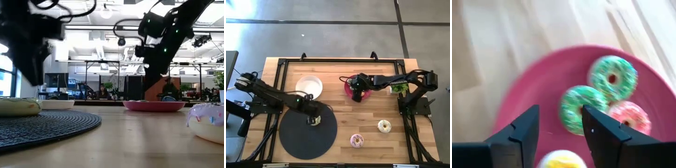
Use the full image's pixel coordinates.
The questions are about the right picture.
lateral correction for the red plate at 531,88 = left
axial distance tip to the red plate at 531,88 (mm) = 57
